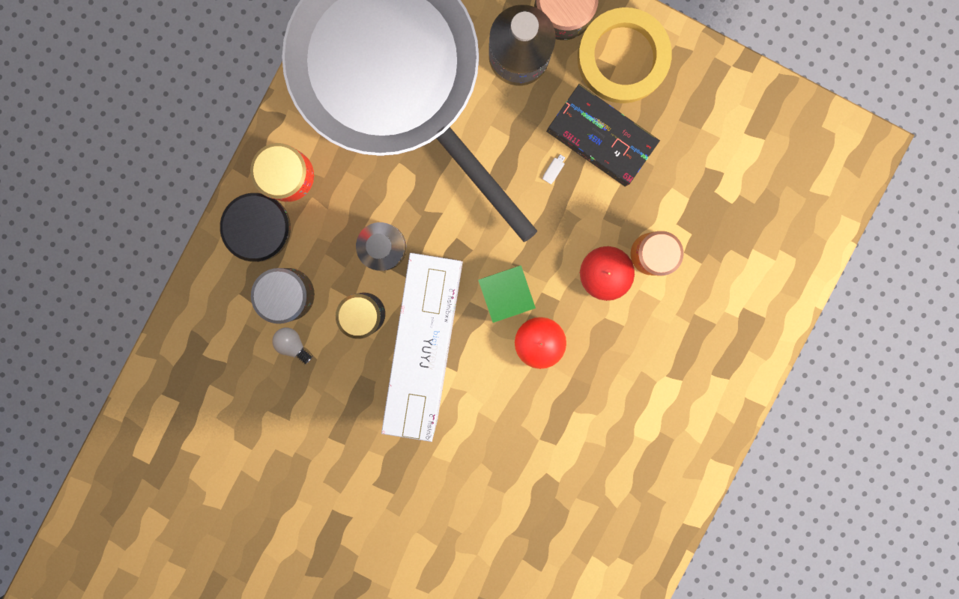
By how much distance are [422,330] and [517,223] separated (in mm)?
281

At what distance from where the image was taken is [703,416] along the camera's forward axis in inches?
95.99

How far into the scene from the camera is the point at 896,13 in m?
3.194

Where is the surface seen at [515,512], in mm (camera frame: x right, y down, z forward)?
(44, 266, 2440)

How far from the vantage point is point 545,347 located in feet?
7.802

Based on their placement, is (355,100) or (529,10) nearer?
(529,10)

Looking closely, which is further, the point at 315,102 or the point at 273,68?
the point at 273,68

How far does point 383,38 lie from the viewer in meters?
2.426

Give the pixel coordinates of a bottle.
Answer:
(380, 246)

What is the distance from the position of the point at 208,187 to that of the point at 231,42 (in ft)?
0.788

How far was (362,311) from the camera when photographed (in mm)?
2302

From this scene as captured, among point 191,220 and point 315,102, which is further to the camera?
point 191,220

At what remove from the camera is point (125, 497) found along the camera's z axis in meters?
2.440

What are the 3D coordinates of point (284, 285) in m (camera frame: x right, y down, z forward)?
(-0.231, -0.016, 2.313)

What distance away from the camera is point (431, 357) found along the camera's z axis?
213.6cm

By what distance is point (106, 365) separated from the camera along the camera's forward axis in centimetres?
320.4

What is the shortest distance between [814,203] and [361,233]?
56.6 cm

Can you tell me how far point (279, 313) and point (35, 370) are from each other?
1021 mm
